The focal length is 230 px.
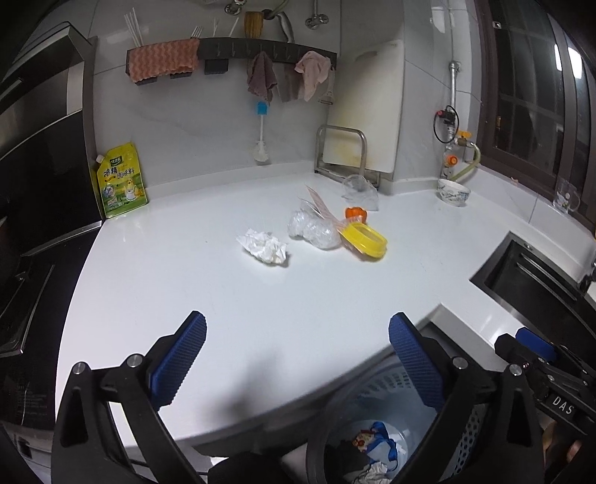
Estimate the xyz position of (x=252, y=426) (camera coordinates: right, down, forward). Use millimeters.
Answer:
(-40, 156, 153)

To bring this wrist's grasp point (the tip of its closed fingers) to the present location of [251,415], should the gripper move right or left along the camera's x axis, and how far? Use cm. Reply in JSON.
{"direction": "left", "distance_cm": 3.7}

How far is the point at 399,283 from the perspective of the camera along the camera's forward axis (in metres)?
0.289

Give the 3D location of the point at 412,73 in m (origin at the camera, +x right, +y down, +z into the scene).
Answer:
(0.311, -0.480, 0.425)

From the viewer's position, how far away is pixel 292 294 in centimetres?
26.8

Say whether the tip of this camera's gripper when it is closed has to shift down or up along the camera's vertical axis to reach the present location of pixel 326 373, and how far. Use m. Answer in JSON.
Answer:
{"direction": "down", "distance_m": 0.077}

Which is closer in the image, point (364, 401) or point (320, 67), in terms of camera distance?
point (364, 401)

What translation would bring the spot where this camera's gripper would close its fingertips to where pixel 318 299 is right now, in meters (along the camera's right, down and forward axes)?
(0.024, 0.024, 0.133)

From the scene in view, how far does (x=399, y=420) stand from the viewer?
334 mm

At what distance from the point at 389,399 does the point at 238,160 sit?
0.688m

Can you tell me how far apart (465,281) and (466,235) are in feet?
0.657

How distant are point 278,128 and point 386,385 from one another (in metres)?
0.691

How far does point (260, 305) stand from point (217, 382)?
10.5cm

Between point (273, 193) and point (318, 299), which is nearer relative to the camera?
point (318, 299)

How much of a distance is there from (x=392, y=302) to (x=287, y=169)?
0.568 meters

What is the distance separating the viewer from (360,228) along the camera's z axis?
35.7 cm

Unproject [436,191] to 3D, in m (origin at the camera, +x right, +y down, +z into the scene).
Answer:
(0.506, -0.214, 0.707)

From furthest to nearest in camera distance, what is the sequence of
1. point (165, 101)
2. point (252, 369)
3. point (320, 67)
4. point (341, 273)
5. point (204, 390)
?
point (320, 67) > point (165, 101) > point (341, 273) > point (252, 369) > point (204, 390)

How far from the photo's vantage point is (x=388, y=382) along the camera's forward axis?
0.281 m

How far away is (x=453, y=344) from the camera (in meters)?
0.248

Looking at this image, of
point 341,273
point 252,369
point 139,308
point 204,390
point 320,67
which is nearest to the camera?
point 204,390

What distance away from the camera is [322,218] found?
360mm

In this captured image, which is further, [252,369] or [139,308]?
[139,308]

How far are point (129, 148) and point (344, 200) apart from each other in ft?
1.907

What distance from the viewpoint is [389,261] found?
13.07 inches

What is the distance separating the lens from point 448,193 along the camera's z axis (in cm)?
57.3

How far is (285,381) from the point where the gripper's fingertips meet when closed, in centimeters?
9.3
